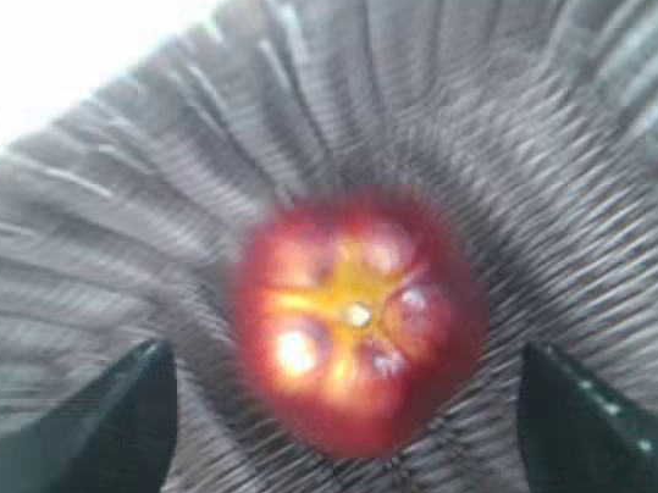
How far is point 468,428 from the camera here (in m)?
0.195

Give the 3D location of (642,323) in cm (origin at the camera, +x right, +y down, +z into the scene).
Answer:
(10.2, 2.5, 19.7)

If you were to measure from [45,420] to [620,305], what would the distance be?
0.174 metres

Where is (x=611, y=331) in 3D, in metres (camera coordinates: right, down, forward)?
(0.092, 0.027, 0.197)

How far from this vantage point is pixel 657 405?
0.195 m

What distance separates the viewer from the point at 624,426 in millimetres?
87

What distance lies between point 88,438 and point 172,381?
0.034 m

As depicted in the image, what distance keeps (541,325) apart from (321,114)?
10.0 cm

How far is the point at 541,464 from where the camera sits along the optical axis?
4.33 inches

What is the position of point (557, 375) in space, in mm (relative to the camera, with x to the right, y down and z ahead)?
(38, 22, 102)

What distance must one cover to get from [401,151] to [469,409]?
8.7 cm

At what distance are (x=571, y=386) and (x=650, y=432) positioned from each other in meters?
0.015

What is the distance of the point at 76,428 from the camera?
85mm

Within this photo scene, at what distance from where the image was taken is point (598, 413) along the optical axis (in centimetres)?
9.0

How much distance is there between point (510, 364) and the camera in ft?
0.647

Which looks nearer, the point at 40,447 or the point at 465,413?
the point at 40,447

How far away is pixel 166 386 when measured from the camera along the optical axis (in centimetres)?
11.3

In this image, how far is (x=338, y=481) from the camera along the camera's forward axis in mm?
195
